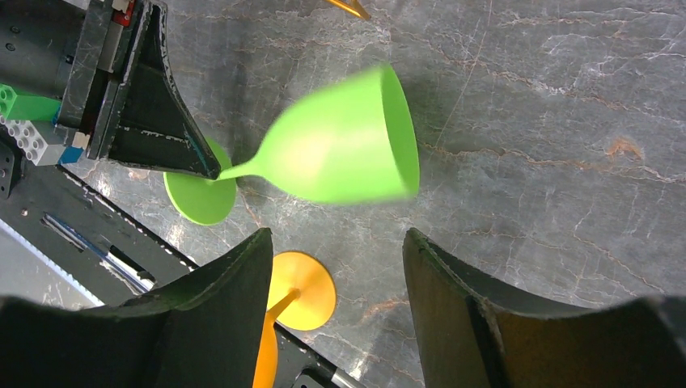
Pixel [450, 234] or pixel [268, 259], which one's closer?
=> It's pixel [268, 259].
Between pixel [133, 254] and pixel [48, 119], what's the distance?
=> roughly 6.3 in
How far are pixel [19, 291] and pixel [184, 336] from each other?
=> Just about 22.4 in.
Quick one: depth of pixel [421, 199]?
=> 10.4 in, roughly.
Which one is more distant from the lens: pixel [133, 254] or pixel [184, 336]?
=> Pixel [133, 254] is the farther one.
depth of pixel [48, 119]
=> I'd estimate 13.9 in.
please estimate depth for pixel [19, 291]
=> It's roughly 18.1 in from the lens.
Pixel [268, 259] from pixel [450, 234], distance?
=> approx 6.6 in
